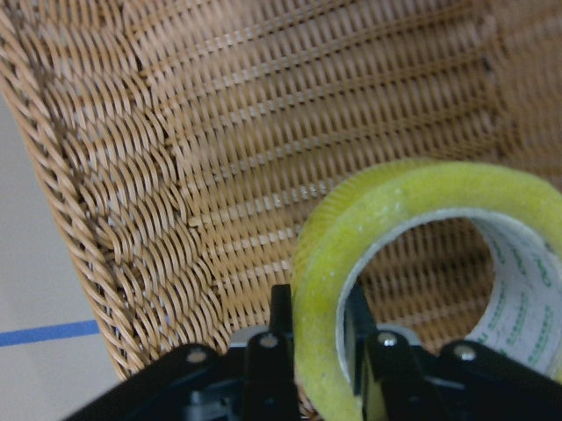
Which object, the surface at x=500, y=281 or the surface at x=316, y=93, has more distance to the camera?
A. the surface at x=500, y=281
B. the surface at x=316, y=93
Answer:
B
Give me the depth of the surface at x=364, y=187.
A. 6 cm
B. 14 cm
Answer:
B
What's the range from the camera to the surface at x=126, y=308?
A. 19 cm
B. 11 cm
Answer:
A
